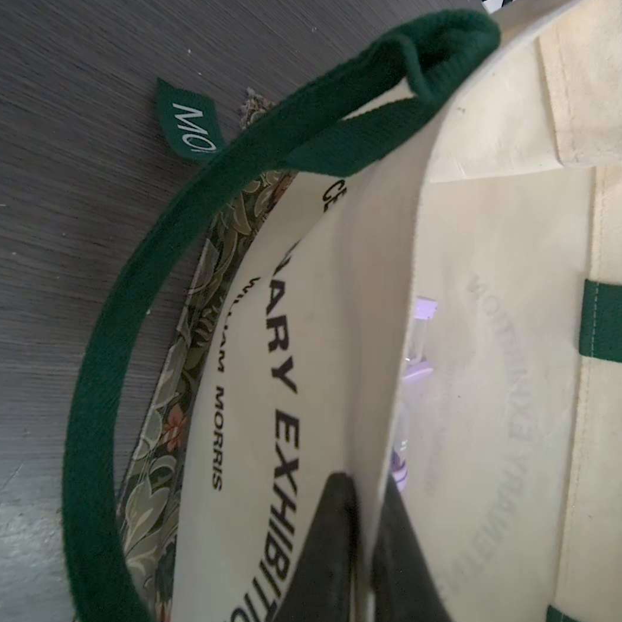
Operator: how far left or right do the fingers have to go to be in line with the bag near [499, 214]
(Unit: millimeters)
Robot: right by 90 mm
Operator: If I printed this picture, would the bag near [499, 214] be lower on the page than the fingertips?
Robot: no
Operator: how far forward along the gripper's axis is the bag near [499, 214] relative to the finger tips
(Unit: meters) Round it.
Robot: 0.16 m
